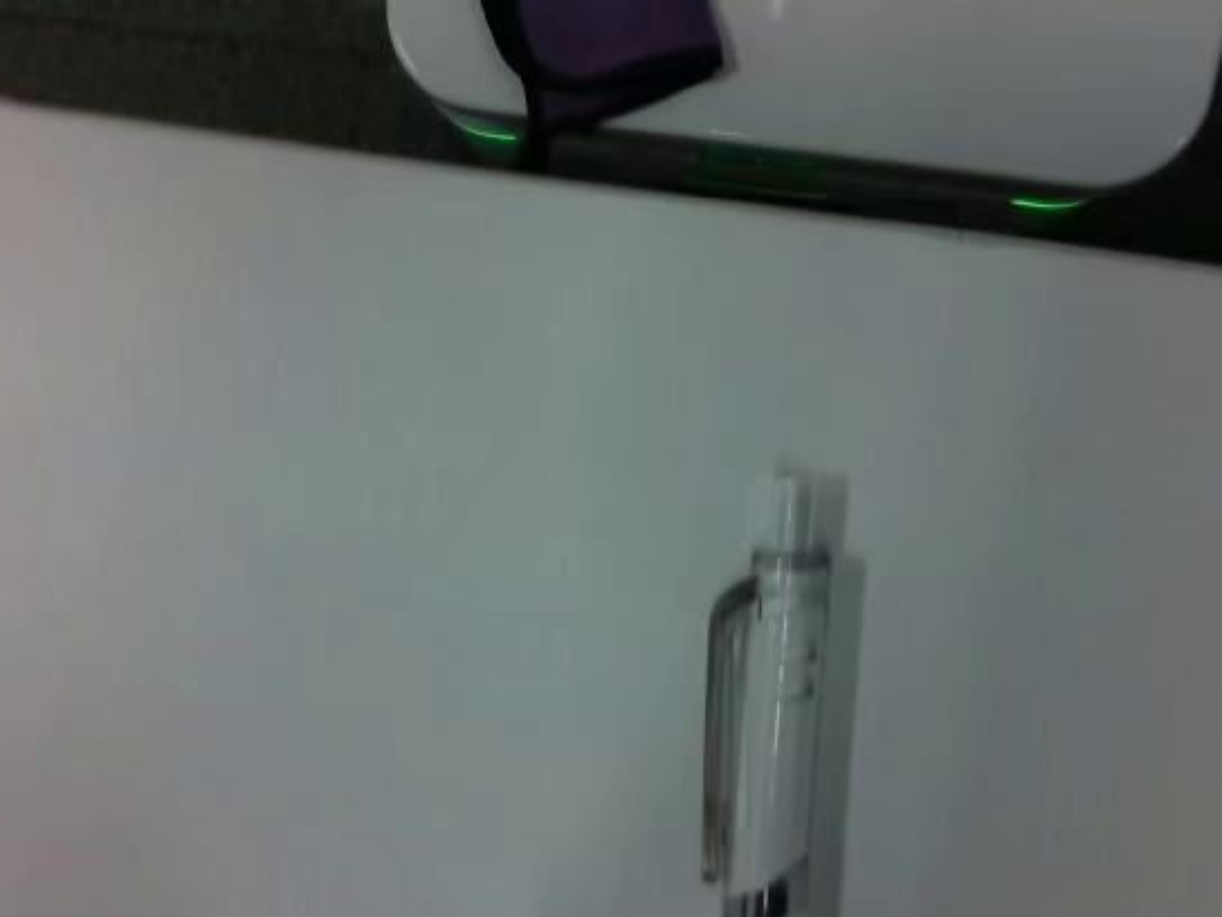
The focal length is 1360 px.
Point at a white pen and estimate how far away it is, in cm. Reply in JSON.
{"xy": [769, 619], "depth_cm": 19.3}
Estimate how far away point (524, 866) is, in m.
0.210
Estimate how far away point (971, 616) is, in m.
0.196
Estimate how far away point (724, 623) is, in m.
0.198
